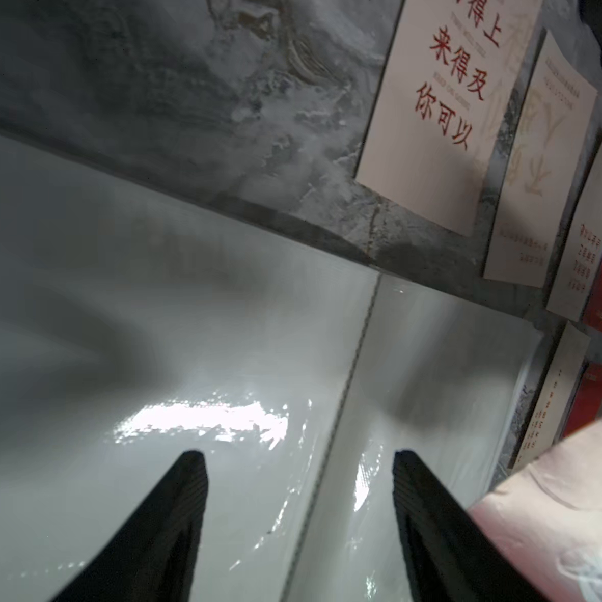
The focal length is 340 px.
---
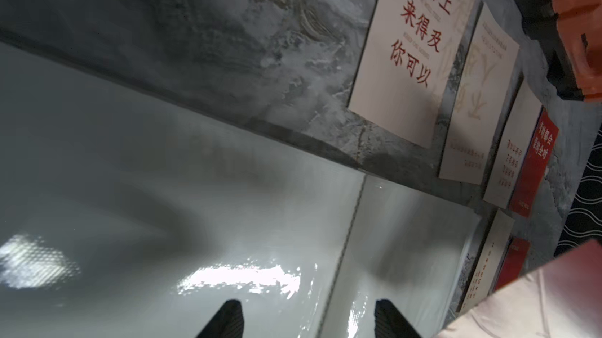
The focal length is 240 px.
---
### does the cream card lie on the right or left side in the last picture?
right

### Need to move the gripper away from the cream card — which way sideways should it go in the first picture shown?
left

